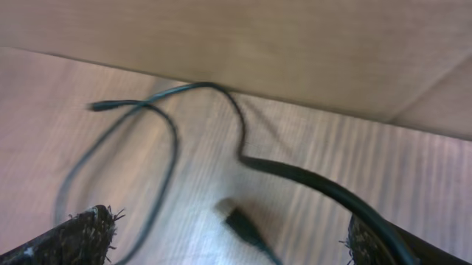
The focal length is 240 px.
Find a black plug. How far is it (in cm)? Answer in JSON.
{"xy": [237, 220], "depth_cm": 19.0}
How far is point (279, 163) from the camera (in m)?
0.19
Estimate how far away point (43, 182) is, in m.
0.24
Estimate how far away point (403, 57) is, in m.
0.12
